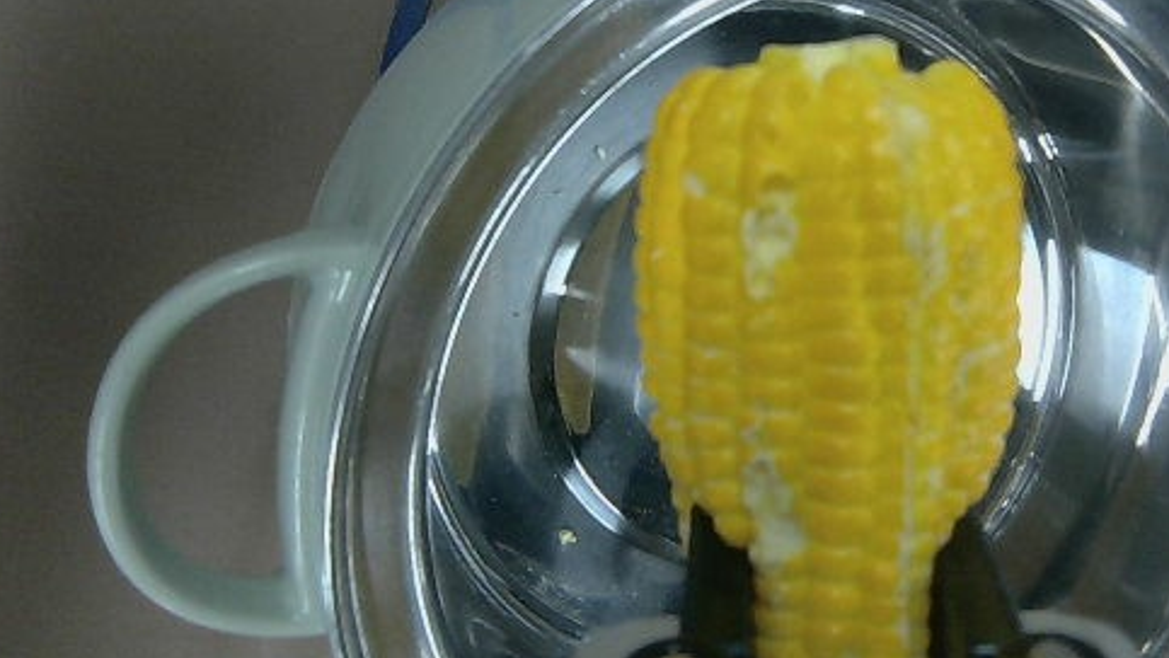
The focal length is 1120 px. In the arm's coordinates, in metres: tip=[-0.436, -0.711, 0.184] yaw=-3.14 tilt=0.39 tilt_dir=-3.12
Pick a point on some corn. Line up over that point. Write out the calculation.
Corn: pixel (828, 250)
Going straight down, the gripper lands at: (829, 571)
Gap right in the picture: about -0.008 m
Gap up in the picture: about 0.050 m
Picture right, in the arm's axes = (cos(yaw), sin(yaw)) = (cos(-3.14), sin(-3.14)) = (-1.000, -0.002)
Picture up, in the arm's axes = (-sin(yaw), cos(yaw)) = (0.002, -1.000)
Move = gap right * picture right + gap up * picture up = -0.008 * (-1.000, -0.002) + 0.050 * (0.002, -1.000) = (0.008, -0.050) m
Goal = tip + move = (-0.436, -0.711) + (0.008, -0.050) = (-0.428, -0.761) m
Distance to move = sqrt(0.008^2 + (-0.050)^2) = 0.051 m
Lined up already (within 0.02 m)? 0.051 >= 0.02, so no
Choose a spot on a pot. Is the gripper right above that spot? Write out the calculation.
Pot: pixel (1148, 550)
Going straight down, the gripper lands at: (829, 571)
Gap right in the picture: about 0.140 m
Gap up in the picture: about -0.062 m
Picture right, in the arm's axes = (cos(yaw), sin(yaw)) = (cos(-3.14), sin(-3.14)) = (-1.000, -0.002)
Picture up, in the arm's axes = (-sin(yaw), cos(yaw)) = (0.002, -1.000)
Move = gap right * picture right + gap up * picture up = 0.140 * (-1.000, -0.002) + (-0.062) * (0.002, -1.000) = (-0.140, 0.062) m
Goal = tip + move = (-0.436, -0.711) + (-0.140, 0.062) = (-0.576, -0.649) m
Distance to move = sqrt((-0.140)^2 + 0.062^2) = 0.153 m
Lined up (within 0.02 m)? 0.153 >= 0.02, so no
